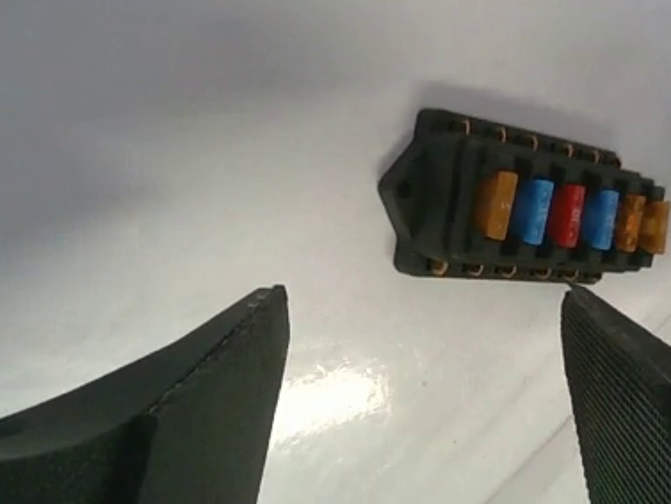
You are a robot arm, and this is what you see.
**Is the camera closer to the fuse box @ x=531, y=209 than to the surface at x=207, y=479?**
no

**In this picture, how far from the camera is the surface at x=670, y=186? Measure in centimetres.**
about 29 cm

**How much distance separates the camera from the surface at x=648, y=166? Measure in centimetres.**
about 28 cm

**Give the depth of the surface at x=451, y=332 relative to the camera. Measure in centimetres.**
about 24 cm

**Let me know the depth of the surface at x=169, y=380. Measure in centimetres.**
about 10 cm

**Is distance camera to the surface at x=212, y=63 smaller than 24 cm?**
yes

